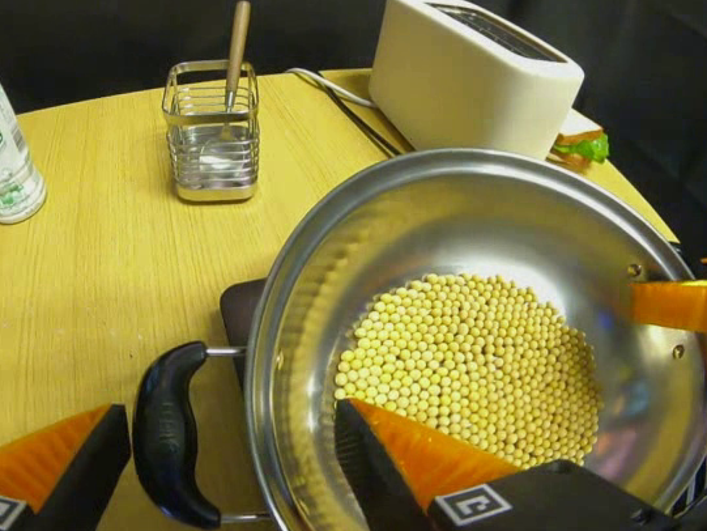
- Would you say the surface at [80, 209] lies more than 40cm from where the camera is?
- no
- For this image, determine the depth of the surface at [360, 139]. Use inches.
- The depth is 17.3in.
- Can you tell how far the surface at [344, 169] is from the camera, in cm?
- That's 40.3cm.
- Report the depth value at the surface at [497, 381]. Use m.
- About 0.230m.
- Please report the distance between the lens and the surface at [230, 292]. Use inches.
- It's 9.3in away.
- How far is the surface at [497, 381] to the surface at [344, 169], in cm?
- 26.9cm or so.
